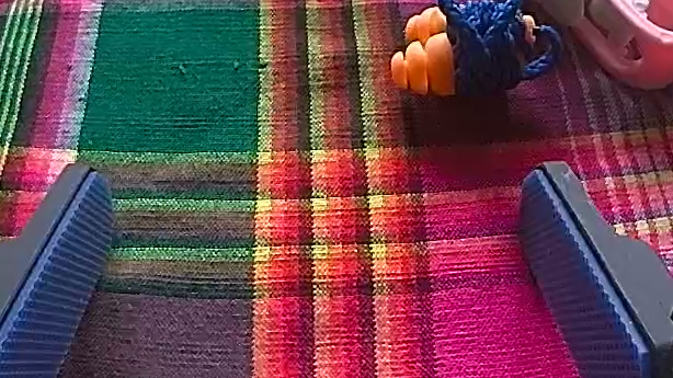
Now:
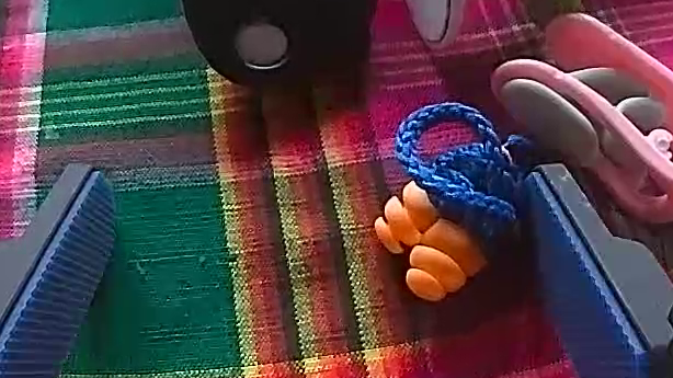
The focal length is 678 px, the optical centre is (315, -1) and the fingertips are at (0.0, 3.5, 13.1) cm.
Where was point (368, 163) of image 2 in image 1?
[387, 4]
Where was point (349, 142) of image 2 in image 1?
out of view
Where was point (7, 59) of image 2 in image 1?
out of view
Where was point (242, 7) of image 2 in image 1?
out of view
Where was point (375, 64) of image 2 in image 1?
out of view
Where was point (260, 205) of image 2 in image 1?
[291, 27]
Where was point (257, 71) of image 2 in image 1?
out of view
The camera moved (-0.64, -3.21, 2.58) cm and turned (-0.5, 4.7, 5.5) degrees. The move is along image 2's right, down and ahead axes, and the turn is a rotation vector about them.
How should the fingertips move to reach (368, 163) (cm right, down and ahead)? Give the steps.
In image 1: (387, 4)
Lens distortion: small
Without the rotation = (387, 4) rotated by (0.5, -4.7, -5.5) degrees = (331, -6)
Parallax in y = -6 - 163 = -169 px
Pixels from centre = -6 - (-1) = -5 px
Depth = (focal length × move down - pixels from centre × move ahead) / parallax = (678 × (-3.21) - (-5) × 2.58) / (-169) = (-2176.38 - (-12.9)) / (-169) = -2163.48 / (-169) = 12.8 cm
Right of the camera = (x - centre x) × depth / focal length = (368 - 315) × 12.8 / 678 = 1.0 cm
Down from the camera = (y - centre y) × depth / focal length = (163 - (-1)) × 12.8 / 678 = 3.1 cm
From the fingertips = (right, down, depth) - fingertips = (1.0, 3.1, 12.8) - (0.0, 3.5, 13.1) = (1.0, -0.4, -0.3) cm
Between the fingers? yes
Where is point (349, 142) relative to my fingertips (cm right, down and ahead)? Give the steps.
In image 1: out of view, so can't triangulate
Depth by eye ≈ 13.0 cm
Right of the camera = (x - centre x) × depth / focal length = (349 - 315) × 13.0 / 678 = 0.7 cm
Down from the camera = (y - centre y) × depth / focal length = (142 - (-1)) × 13.0 / 678 = 2.7 cm
From the fingertips = (right, down, depth) - fingertips = (0.7, 2.7, 13.0) - (0.0, 3.5, 13.1) = (0.7, -0.8, -0.1) cm
Between the fingers? yes
